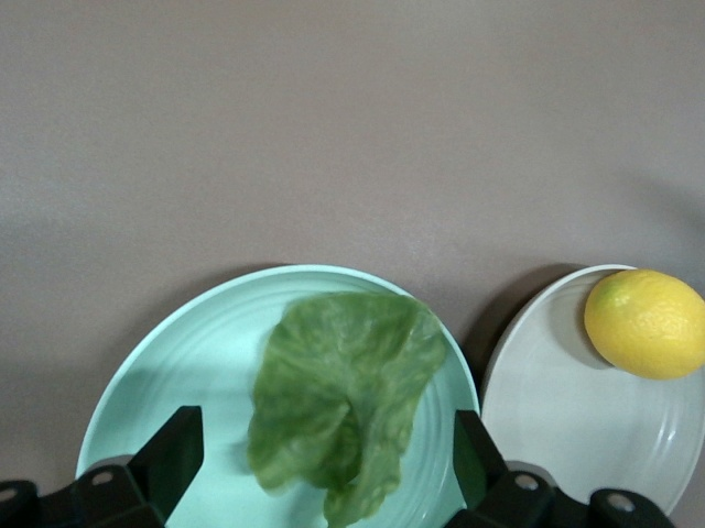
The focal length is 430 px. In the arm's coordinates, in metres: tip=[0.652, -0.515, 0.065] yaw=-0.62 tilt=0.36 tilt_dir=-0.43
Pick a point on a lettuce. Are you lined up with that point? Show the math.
Lettuce: pixel (344, 399)
Going straight down, the gripper lands at: (301, 395)
Error right in the picture ≈ 0.021 m
Error up in the picture ≈ -0.003 m
Picture right, in the arm's axes = (cos(yaw), sin(yaw)) = (cos(-0.62), sin(-0.62)) = (0.814, -0.581)
Picture up, in the arm's axes = (-sin(yaw), cos(yaw)) = (0.581, 0.814)
Move = error right × picture right + error up × picture up = 0.021 × (0.814, -0.581) + (-0.003) × (0.581, 0.814) = (0.015, -0.015) m
New position = tip + move = (0.652, -0.515) + (0.015, -0.015) = (0.667, -0.530) m
Distance to move = √(0.015² + (-0.015)²) = 0.021 m
Lined up (within 0.02 m)? 0.021 ≥ 0.02, so no
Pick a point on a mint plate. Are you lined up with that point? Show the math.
Mint plate: pixel (166, 364)
Going straight down, the gripper lands at: (301, 395)
Error right in the picture ≈ -0.060 m
Error up in the picture ≈ 0.021 m
Picture right, in the arm's axes = (cos(yaw), sin(yaw)) = (cos(-0.62), sin(-0.62)) = (0.814, -0.581)
Picture up, in the arm's axes = (-sin(yaw), cos(yaw)) = (0.581, 0.814)
Move = error right × picture right + error up × picture up = -0.060 × (0.814, -0.581) + 0.021 × (0.581, 0.814) = (-0.037, 0.052) m
New position = tip + move = (0.652, -0.515) + (-0.037, 0.052) = (0.615, -0.463) m
Distance to move = √((-0.037)² + 0.052²) = 0.064 m
Lined up (within 0.02 m)? 0.064 ≥ 0.02, so no
